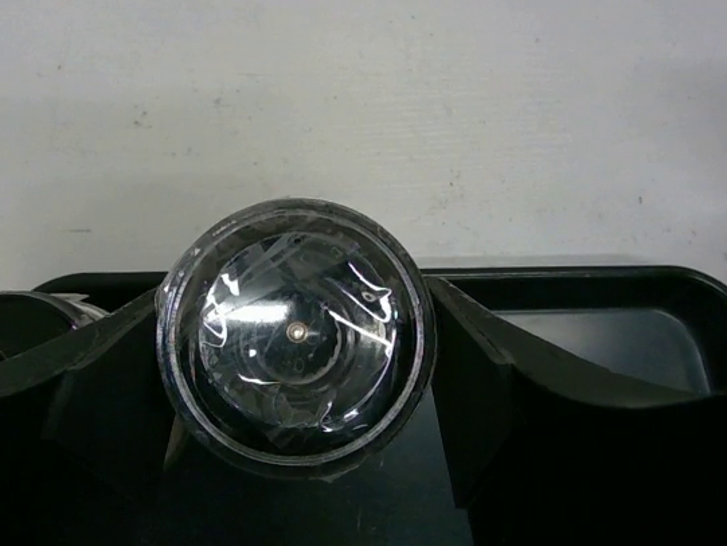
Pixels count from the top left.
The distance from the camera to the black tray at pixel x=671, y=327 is 0.256 m.
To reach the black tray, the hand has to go right.
